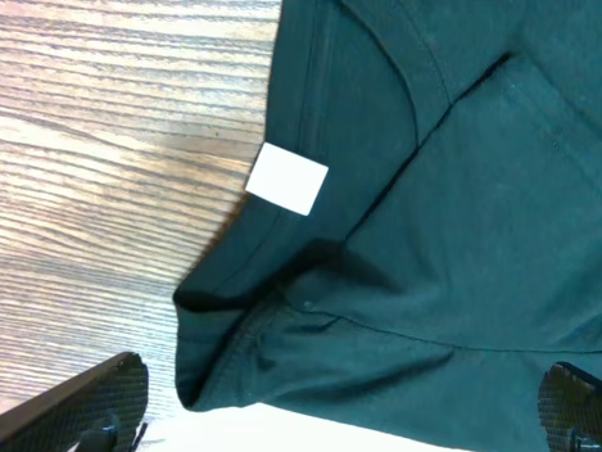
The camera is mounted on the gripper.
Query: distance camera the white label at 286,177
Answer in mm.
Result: 212 mm
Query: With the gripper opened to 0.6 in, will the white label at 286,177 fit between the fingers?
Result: no
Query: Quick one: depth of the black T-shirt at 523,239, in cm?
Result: 23.5 cm
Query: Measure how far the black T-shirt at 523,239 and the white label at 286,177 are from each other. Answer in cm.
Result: 13.6 cm
